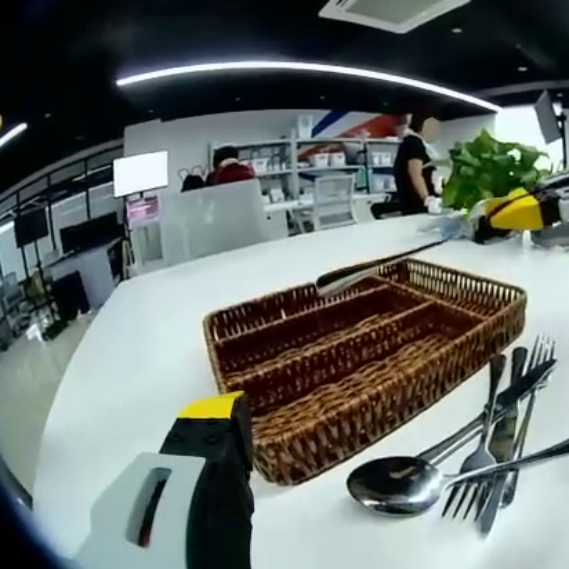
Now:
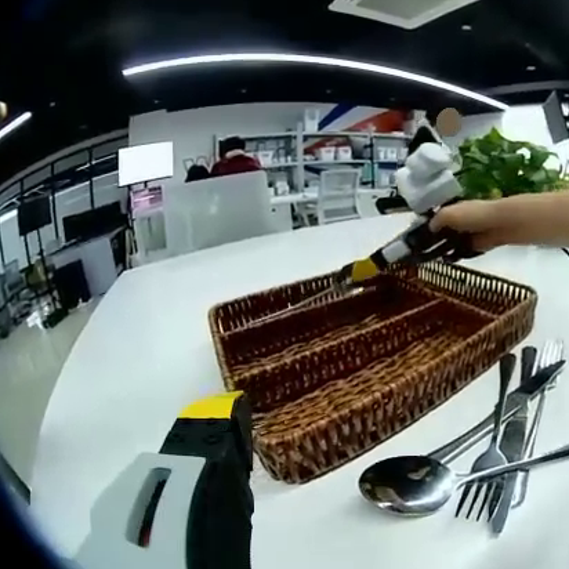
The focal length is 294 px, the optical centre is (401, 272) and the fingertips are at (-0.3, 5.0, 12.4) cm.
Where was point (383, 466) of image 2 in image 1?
[371, 467]
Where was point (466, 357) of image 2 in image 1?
[454, 358]
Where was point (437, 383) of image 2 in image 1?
[425, 385]
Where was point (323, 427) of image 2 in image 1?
[312, 429]
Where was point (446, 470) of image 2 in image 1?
[435, 470]
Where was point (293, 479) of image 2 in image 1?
[286, 481]
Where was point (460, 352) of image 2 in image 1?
[448, 354]
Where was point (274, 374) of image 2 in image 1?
[266, 379]
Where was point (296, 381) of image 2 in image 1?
[288, 386]
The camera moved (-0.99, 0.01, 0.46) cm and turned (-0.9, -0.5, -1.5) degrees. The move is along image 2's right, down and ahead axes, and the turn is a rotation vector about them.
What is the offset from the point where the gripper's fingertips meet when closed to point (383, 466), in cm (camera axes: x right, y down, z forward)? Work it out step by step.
Match in image 1: (371, 467)
Lens distortion: too large to triangulate
Estimated depth ≈ 15.5 cm
Right of the camera ≈ -1.1 cm
Down from the camera ≈ 12.2 cm
From the fingertips = (right, down, depth) - fingertips = (-1.1, 12.2, 15.5) - (-0.3, 5.0, 12.4) = (-0.8, 7.2, 3.1) cm
Would the fingertips close on that exact spot? no
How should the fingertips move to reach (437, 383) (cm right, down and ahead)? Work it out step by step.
Match in image 1: (425, 385)
Lens distortion: too large to triangulate
Estimated depth ≈ 22.7 cm
Right of the camera ≈ 2.9 cm
Down from the camera ≈ 9.1 cm
From the fingertips = (right, down, depth) - fingertips = (2.9, 9.1, 22.7) - (-0.3, 5.0, 12.4) = (3.2, 4.1, 10.3) cm
Would the fingertips close on that exact spot? no
